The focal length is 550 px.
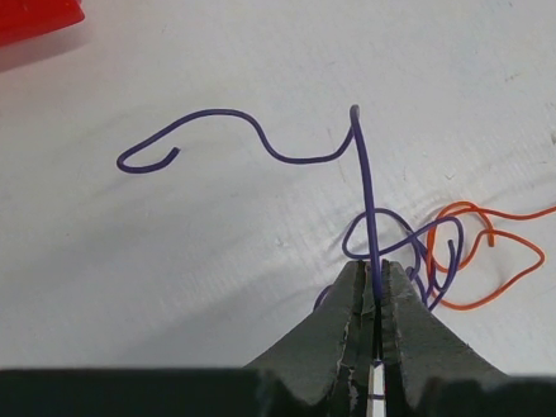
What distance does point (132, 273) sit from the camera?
222 millimetres

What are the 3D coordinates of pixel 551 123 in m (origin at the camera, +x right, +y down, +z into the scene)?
(0.130, -0.041, 0.243)

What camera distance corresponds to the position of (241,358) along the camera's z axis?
0.221m

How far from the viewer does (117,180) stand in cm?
22.7

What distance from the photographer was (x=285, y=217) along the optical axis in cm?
22.9

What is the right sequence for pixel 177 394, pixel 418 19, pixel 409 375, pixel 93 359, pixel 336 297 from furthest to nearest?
pixel 418 19 → pixel 93 359 → pixel 336 297 → pixel 409 375 → pixel 177 394

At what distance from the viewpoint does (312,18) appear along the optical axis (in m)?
0.241

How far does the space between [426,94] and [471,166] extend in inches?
1.52

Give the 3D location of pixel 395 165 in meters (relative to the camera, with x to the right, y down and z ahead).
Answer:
(0.051, -0.019, 0.235)

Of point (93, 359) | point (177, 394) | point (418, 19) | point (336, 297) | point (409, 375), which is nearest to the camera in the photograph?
point (177, 394)

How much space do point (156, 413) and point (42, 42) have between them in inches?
8.90

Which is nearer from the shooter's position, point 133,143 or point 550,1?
point 133,143

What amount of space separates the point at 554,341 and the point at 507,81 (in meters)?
0.122

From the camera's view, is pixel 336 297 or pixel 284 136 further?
pixel 284 136

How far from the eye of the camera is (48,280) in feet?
0.723

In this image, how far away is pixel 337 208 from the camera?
0.231m

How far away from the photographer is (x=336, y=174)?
0.763ft

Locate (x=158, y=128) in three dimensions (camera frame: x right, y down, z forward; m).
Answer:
(-0.046, -0.032, 0.230)

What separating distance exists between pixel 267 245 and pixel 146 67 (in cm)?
8.6

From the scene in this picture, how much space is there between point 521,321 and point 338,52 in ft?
0.472

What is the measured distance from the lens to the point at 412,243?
0.231 metres

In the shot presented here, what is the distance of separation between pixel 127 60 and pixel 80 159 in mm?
43
